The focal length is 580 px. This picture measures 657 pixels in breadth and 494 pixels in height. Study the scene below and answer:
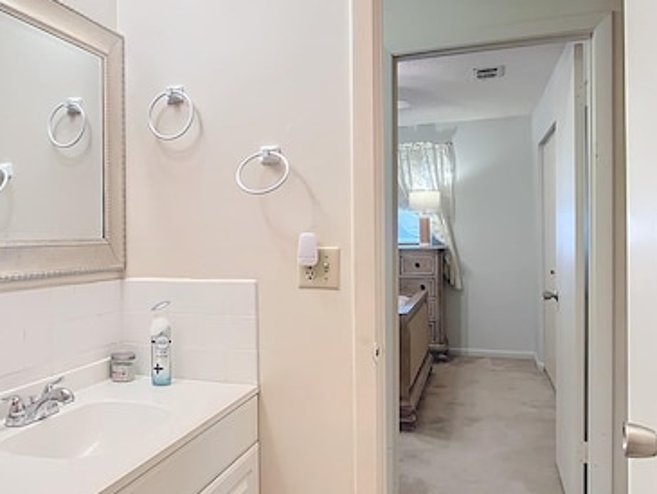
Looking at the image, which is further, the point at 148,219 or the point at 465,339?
the point at 465,339

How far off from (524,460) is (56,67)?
305 centimetres

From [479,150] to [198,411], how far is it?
518 cm

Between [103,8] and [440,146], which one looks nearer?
[103,8]

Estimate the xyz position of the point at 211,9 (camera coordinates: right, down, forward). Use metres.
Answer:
(-0.35, -0.71, 1.67)

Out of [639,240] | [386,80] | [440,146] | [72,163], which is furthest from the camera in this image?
[440,146]

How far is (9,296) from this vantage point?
130 centimetres

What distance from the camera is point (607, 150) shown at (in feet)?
7.80

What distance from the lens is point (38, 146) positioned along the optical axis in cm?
142

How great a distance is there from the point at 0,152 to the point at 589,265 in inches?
87.3

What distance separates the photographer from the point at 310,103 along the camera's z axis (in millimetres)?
1614

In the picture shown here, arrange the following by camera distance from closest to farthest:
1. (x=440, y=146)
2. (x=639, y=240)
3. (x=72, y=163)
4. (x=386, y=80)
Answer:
(x=639, y=240), (x=72, y=163), (x=386, y=80), (x=440, y=146)

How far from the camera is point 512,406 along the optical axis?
172 inches

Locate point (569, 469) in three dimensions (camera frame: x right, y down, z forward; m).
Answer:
(1.01, 0.96, 2.75)

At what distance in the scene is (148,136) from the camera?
1719mm

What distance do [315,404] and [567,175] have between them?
2233 mm

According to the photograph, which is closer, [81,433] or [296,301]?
[81,433]

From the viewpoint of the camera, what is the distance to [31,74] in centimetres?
138

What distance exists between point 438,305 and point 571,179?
9.63 ft

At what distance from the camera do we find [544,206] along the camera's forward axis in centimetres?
511

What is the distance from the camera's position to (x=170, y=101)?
169 cm

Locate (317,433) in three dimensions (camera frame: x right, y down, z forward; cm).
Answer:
(-4, 52, 165)

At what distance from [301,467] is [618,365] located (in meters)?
1.39
